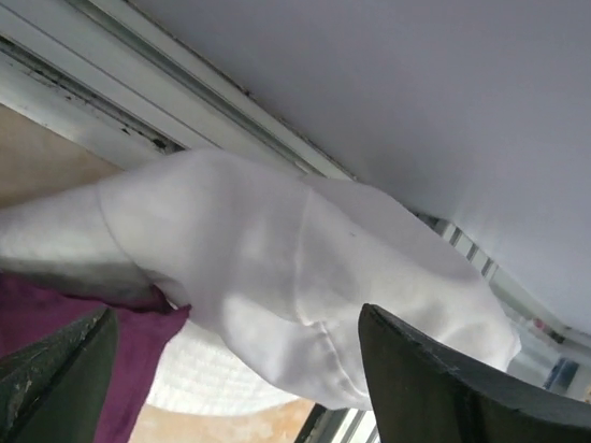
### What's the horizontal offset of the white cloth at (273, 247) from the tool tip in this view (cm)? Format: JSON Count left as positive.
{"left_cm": -1.2}

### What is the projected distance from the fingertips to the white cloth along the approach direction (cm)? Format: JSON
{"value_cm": 2.7}

